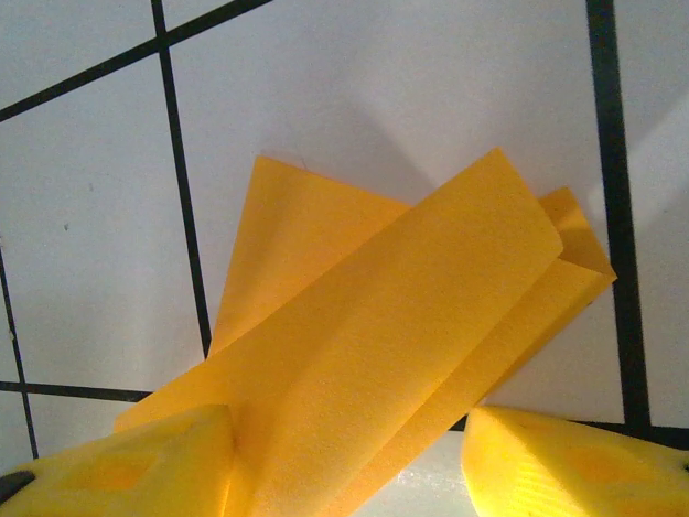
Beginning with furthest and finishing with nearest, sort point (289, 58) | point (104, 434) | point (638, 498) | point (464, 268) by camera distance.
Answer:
point (104, 434) > point (289, 58) > point (464, 268) > point (638, 498)

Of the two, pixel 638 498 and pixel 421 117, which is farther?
pixel 421 117

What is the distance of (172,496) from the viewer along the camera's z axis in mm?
64

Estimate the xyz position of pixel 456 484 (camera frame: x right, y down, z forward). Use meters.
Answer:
(0.024, 0.049, 0.093)

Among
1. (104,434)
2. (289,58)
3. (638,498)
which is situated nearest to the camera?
(638,498)

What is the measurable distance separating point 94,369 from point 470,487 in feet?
0.406

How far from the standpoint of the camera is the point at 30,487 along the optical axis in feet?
0.199

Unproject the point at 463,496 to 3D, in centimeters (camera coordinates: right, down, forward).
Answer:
(2.6, 5.2, 9.3)

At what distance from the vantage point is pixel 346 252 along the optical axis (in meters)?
0.098

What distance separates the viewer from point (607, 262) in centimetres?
7.7

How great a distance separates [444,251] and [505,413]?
0.108 feet

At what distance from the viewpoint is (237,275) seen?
0.113 metres

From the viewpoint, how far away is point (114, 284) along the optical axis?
13.6 cm

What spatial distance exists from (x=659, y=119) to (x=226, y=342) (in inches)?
4.14

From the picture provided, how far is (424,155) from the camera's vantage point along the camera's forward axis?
0.089 metres

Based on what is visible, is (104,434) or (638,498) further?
(104,434)

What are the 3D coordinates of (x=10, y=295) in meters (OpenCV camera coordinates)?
(-0.127, 0.014, 0.163)

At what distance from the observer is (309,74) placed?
0.099 meters

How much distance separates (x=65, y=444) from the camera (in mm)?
157

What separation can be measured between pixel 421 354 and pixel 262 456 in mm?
40

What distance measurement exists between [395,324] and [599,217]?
4.1cm

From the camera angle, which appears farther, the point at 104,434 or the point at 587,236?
the point at 104,434

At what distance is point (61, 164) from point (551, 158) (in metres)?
0.145
